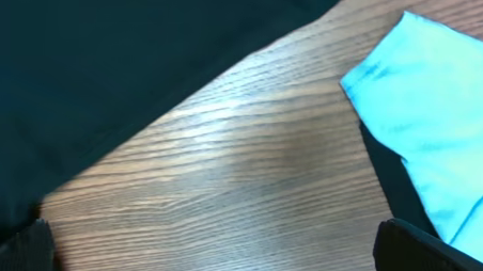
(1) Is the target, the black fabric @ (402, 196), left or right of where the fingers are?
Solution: Right, as far as I can tell.
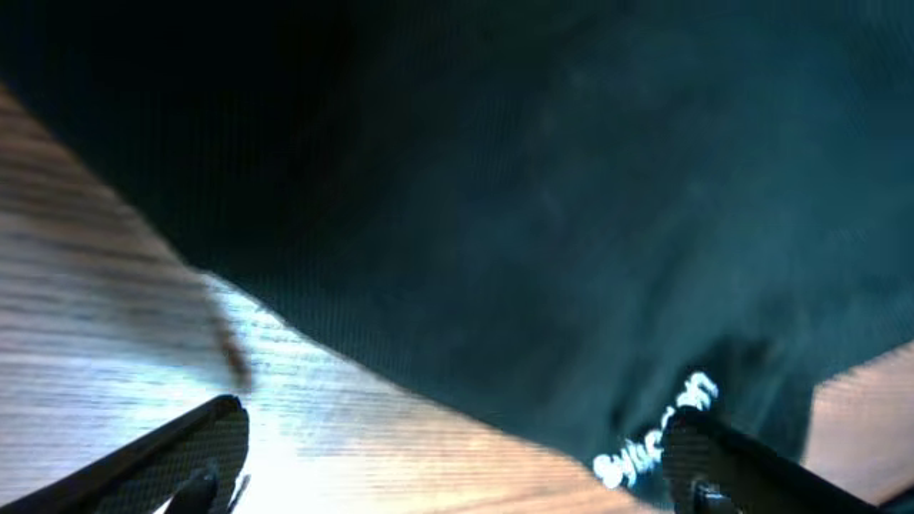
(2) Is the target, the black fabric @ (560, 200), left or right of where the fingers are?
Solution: Right, as far as I can tell.
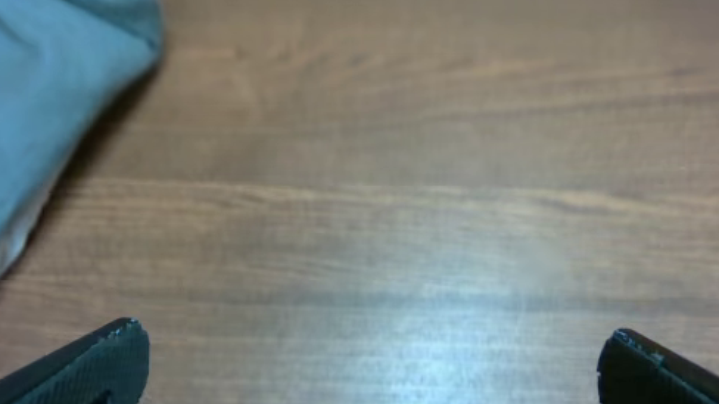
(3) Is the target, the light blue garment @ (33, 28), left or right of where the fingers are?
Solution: Left, as far as I can tell.
